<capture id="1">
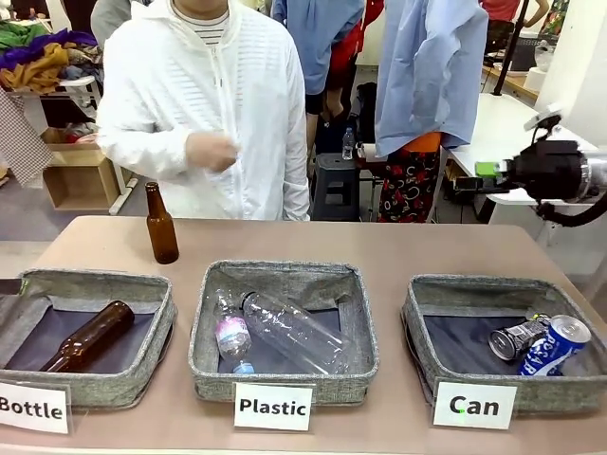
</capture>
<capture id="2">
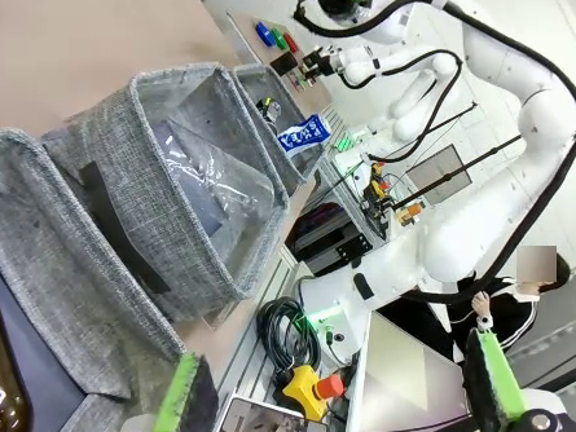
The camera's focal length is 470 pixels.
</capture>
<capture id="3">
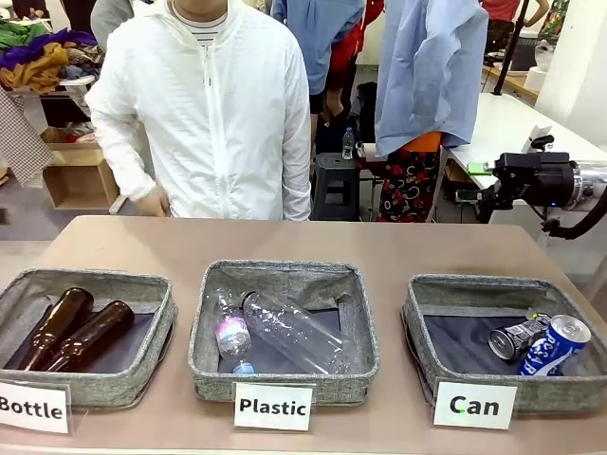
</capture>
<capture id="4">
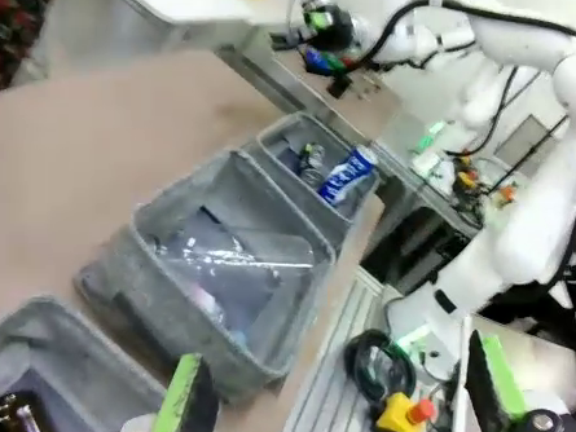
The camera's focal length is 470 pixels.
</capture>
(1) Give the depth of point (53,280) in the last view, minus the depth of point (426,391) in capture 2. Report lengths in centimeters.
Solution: -61.5 centimeters.
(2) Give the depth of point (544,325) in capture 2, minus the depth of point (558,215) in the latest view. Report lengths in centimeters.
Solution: 247.1 centimeters.
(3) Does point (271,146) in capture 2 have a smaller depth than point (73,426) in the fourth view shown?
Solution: Nope.
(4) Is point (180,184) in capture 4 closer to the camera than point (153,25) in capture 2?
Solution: Yep.
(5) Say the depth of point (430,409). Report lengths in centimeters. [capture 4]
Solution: 72.9 centimeters.
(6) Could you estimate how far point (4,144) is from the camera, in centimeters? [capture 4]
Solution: 52.7 centimeters.
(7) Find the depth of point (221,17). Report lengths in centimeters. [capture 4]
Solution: 142.4 centimeters.
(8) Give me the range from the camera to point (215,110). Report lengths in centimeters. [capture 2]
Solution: 62.4 centimeters.
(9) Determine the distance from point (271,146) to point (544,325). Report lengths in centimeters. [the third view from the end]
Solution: 332.6 centimeters.
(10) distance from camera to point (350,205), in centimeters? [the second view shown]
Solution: 194.4 centimeters.
